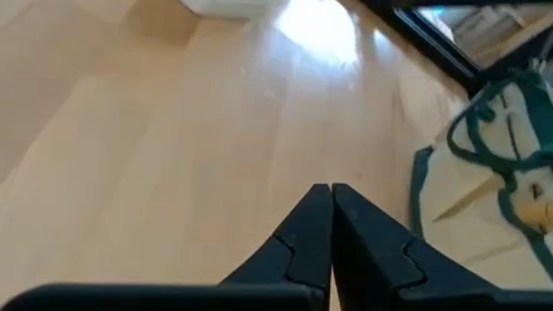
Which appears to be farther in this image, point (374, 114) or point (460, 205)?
point (374, 114)

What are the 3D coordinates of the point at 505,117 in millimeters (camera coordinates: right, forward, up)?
(197, 351, 33)

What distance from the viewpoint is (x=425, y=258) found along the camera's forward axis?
67mm

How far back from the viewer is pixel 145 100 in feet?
0.887

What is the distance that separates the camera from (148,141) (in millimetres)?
258

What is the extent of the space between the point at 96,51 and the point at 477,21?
3.636 metres

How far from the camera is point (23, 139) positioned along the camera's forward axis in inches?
8.42

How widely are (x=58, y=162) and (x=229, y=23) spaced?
0.198 metres

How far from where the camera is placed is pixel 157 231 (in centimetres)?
23.6

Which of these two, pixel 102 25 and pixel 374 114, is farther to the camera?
pixel 374 114

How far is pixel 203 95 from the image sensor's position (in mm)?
304

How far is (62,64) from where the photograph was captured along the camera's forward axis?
0.246 m

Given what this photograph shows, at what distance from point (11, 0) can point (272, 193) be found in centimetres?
20.2

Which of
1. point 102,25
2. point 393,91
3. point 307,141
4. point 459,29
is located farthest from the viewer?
point 459,29

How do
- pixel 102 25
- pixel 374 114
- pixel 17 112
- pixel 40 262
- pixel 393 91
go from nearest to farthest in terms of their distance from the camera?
pixel 40 262
pixel 17 112
pixel 102 25
pixel 374 114
pixel 393 91

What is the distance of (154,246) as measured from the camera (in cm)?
23.1

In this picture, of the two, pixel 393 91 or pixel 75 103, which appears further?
pixel 393 91

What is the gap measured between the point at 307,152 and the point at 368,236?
27.1cm

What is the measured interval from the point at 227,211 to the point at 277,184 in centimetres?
5.1

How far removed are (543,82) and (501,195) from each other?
0.361ft

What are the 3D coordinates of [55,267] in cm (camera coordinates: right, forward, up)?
(-10.1, 19.7, -5.1)

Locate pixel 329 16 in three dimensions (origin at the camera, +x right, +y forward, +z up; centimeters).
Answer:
(6.3, 48.8, 16.6)

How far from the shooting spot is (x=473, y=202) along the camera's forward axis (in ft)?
1.069
